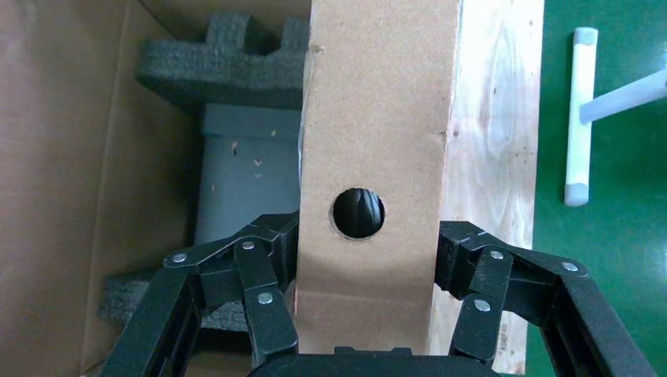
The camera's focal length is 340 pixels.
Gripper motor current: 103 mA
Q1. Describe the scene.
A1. A black two-jaw gripper is around a brown cardboard box, seen from above. To the left is a larger open cardboard box holding dark foam and a grey box, and to the right are a light wooden board and a white T-shaped object on a green surface.

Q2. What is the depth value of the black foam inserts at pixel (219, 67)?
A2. 36.8 centimeters

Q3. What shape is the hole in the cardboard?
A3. Round

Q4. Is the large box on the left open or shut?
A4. Open

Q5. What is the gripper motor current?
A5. 103 mA

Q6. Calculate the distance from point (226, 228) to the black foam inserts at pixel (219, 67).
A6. 20.9 centimeters

